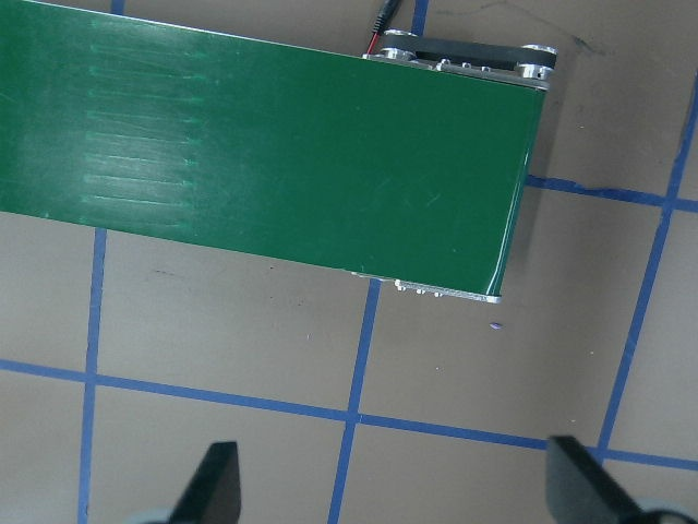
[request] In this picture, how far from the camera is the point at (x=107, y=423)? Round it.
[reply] 48 centimetres.
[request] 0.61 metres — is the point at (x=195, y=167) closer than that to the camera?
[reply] Yes.
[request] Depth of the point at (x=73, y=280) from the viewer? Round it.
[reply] 45 centimetres.
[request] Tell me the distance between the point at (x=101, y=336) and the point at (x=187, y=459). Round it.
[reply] 14 centimetres.
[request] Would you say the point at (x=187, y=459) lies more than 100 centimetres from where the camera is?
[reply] No.
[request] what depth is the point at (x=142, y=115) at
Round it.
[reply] 36 centimetres.
